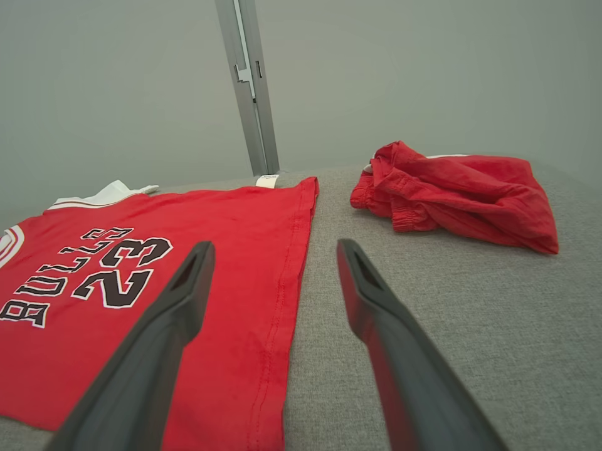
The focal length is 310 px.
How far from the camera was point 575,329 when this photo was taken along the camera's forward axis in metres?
0.214

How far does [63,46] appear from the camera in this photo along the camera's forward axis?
530 millimetres

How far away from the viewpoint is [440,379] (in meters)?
0.064

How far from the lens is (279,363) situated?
0.197 m

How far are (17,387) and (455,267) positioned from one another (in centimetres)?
34.0

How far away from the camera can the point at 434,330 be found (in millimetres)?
217

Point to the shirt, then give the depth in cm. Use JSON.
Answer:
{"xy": [115, 295], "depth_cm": 25.1}

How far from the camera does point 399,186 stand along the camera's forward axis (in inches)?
11.09

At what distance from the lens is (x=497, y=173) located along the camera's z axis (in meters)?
0.320

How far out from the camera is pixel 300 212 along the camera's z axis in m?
0.327

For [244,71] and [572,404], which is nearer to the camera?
[572,404]

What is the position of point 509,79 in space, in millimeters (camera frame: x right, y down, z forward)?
(417, -294, 651)

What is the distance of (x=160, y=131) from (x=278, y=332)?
1.894ft

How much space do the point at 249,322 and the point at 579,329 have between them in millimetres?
218

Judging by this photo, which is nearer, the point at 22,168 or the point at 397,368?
the point at 397,368

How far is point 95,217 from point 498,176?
46.6cm

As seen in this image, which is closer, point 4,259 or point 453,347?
point 453,347

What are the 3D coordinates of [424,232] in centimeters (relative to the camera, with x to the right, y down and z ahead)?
(11.4, 0.6, 30.2)
